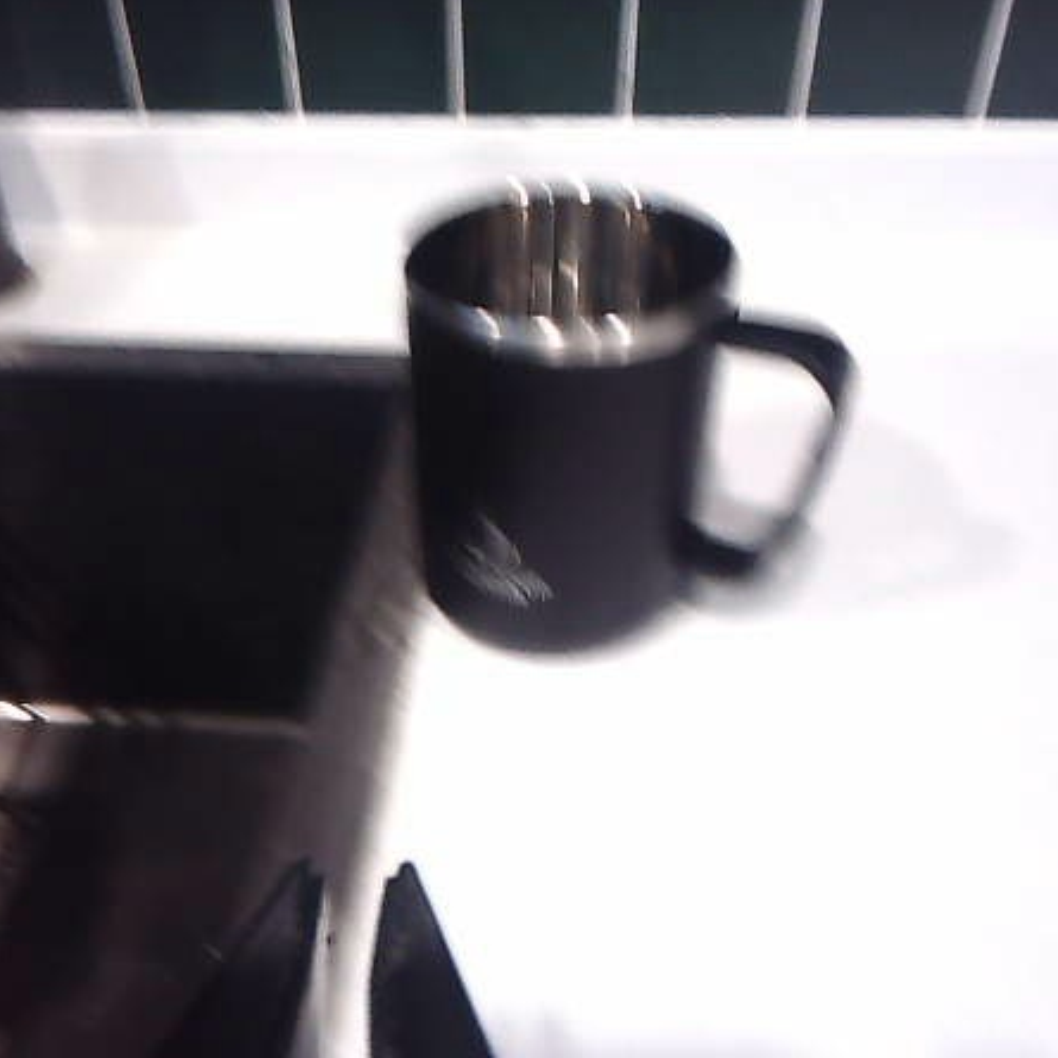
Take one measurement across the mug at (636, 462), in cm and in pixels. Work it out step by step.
Real size ≈ 12.0 cm
Edges: (620, 192), (646, 623)
Apparent size = √((646 − 620)² + (623 − 192)²) = 432 px
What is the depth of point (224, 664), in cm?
51.4
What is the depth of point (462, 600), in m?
0.304
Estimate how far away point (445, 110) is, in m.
0.504
